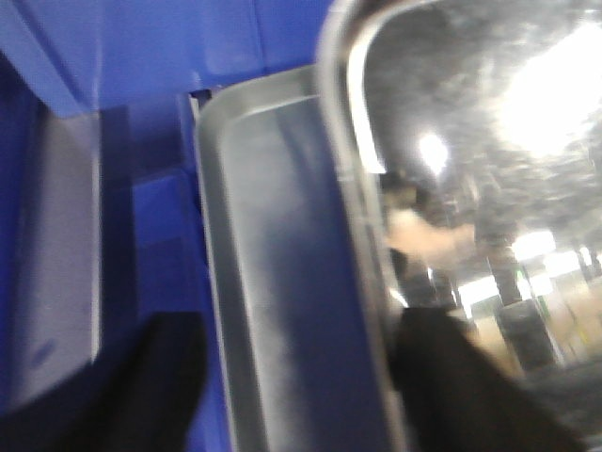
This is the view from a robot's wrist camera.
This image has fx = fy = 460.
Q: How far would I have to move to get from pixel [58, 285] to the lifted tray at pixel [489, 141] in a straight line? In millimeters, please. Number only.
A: 206
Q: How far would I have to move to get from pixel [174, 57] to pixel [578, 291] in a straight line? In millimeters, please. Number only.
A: 232
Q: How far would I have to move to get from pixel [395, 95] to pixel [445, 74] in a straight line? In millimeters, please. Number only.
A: 20
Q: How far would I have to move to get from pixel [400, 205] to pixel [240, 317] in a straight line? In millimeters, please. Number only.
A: 100
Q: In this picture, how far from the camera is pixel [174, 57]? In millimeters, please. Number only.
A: 262
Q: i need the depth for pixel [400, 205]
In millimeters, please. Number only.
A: 179
